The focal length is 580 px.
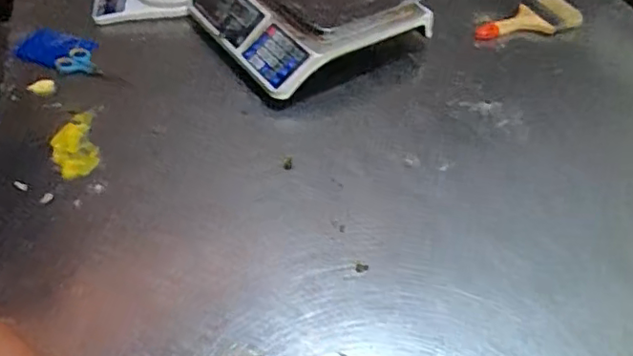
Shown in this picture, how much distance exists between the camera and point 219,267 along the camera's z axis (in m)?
0.72

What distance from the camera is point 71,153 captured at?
2.812ft

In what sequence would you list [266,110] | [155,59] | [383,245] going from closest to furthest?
[383,245] < [266,110] < [155,59]

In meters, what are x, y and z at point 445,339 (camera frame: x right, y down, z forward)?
(0.148, 0.185, 0.658)

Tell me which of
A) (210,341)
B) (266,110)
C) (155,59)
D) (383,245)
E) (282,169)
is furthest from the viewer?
(155,59)

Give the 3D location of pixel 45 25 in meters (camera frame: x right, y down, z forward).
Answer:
(-0.509, -0.287, 1.083)

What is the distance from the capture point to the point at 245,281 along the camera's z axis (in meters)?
0.71

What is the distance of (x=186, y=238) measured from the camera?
757 mm

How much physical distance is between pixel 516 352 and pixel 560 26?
27.33 inches

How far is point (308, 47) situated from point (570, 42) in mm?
517

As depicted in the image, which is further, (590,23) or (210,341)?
(590,23)

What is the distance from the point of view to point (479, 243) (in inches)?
29.89

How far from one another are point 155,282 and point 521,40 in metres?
0.79

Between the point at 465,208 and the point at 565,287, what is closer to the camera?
the point at 565,287

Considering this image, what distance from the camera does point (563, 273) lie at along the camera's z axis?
0.73 meters

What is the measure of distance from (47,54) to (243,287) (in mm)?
609

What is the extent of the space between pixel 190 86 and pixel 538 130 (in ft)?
1.95

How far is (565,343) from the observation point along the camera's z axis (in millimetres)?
660

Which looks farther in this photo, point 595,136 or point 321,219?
point 595,136

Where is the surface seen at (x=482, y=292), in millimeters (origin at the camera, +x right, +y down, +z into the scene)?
(205, 141, 707)

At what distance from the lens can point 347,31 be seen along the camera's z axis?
0.93 m

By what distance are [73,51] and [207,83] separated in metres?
0.24

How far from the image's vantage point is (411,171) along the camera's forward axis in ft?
2.83
